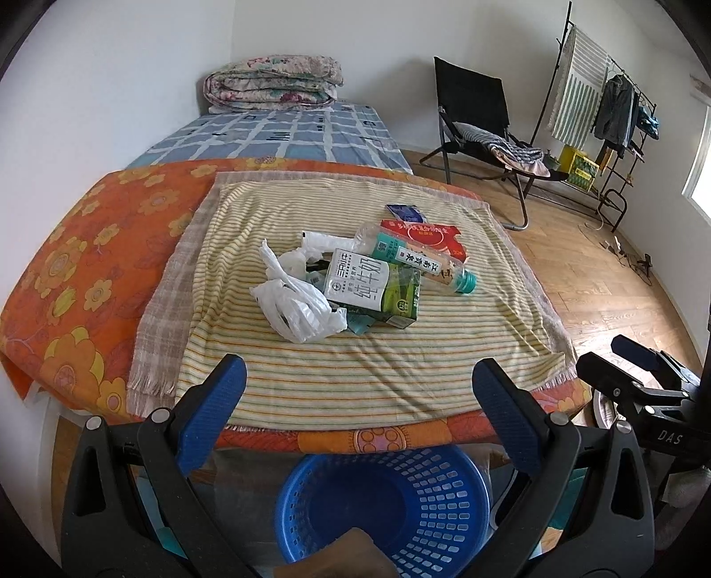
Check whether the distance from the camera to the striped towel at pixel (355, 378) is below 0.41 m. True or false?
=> True.
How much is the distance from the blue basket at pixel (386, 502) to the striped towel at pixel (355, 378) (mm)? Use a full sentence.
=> A straight line from the blue basket at pixel (386, 502) to the striped towel at pixel (355, 378) would be 338 mm long.
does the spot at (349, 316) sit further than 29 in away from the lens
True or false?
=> False.
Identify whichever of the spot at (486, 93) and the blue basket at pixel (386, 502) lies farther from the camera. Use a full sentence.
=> From the camera's viewpoint, the farther of the spot at (486, 93) and the blue basket at pixel (386, 502) is the spot at (486, 93).
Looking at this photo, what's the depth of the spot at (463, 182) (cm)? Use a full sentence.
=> In camera coordinates, the spot at (463, 182) has a depth of 160.3 cm.
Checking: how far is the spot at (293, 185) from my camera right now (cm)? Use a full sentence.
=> The camera is separated from the spot at (293, 185) by 52.2 cm.
